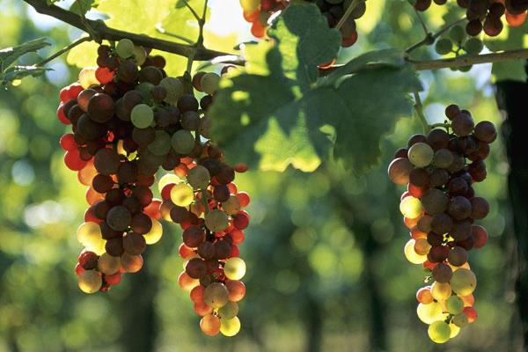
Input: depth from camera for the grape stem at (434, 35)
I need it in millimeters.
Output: 902 millimetres
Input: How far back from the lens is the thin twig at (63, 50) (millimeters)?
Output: 784 millimetres
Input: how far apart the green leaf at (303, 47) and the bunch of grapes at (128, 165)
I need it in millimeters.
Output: 146 millimetres
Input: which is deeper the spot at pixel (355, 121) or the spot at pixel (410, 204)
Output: the spot at pixel (410, 204)
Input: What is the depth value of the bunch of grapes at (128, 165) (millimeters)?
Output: 752 millimetres
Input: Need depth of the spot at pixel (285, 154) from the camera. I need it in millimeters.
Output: 671 millimetres
